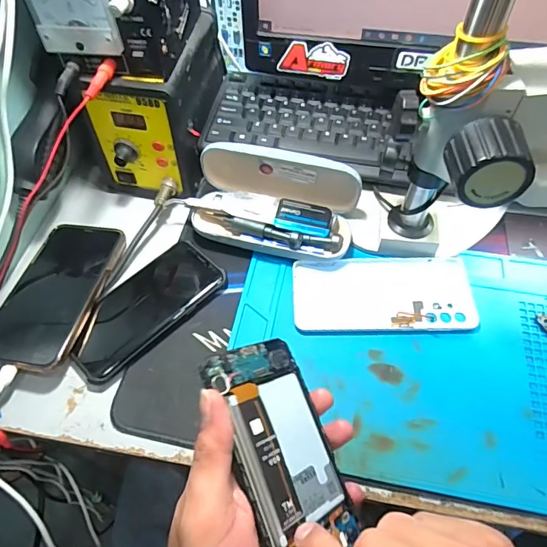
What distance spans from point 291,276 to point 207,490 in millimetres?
243

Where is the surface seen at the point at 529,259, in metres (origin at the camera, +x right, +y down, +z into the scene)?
(0.252, -0.014, 0.432)

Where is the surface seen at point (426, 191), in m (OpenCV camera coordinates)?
(0.135, -0.073, 0.388)

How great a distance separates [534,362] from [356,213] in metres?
0.207

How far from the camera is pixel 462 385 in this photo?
0.367 m

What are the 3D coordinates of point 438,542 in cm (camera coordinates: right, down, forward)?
(7.7, 12.6, 20.5)

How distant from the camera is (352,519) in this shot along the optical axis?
0.264 m

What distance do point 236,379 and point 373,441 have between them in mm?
147

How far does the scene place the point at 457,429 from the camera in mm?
346

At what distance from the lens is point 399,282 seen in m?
0.416

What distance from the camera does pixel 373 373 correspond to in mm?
371

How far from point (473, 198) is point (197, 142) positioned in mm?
282

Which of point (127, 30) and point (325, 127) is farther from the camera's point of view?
point (325, 127)

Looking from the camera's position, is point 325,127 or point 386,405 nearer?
point 386,405

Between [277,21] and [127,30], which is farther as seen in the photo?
[277,21]

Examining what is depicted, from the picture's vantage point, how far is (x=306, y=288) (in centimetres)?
41.4

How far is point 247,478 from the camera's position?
0.754ft

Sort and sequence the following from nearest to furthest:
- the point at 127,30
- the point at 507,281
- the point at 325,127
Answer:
the point at 127,30 → the point at 507,281 → the point at 325,127

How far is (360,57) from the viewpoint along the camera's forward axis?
0.431 metres

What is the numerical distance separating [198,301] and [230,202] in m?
0.108

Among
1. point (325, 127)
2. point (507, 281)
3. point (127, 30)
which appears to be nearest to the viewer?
point (127, 30)

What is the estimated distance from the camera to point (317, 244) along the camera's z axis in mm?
426

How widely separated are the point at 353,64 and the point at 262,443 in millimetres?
368
